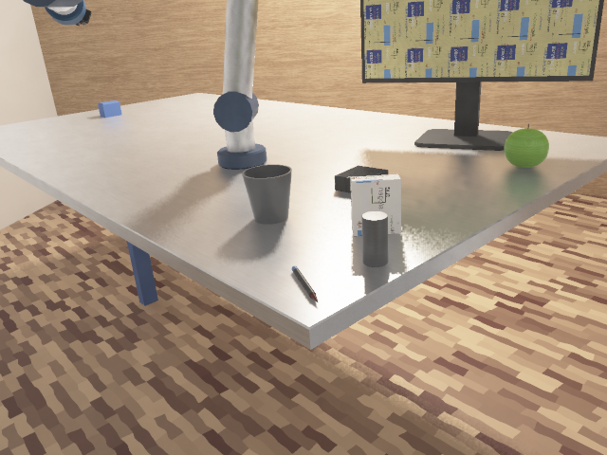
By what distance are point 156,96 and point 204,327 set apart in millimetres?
2088

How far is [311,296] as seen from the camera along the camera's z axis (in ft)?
2.058

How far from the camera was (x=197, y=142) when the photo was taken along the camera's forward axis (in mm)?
1489

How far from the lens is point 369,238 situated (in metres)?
0.684

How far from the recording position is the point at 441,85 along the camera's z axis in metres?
3.205

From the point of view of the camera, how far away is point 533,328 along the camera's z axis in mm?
1977

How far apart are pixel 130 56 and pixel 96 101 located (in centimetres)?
44.6

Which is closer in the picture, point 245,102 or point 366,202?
point 366,202

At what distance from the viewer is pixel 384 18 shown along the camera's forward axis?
1274mm

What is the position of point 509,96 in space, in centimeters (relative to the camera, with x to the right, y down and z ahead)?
(123.9, -78.9, 314.4)

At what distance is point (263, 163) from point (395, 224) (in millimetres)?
510

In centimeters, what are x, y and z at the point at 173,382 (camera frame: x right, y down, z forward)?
(-45.4, 53.9, 182.1)

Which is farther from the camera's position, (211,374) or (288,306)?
(211,374)

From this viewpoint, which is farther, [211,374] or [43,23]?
[43,23]

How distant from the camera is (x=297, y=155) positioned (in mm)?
1275

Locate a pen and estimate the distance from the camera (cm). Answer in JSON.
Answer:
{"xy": [304, 283], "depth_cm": 65.2}

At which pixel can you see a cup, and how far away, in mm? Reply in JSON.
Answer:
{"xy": [268, 192], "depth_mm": 838}

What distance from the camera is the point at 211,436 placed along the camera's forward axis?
1.573 m

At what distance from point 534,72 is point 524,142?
0.259 meters
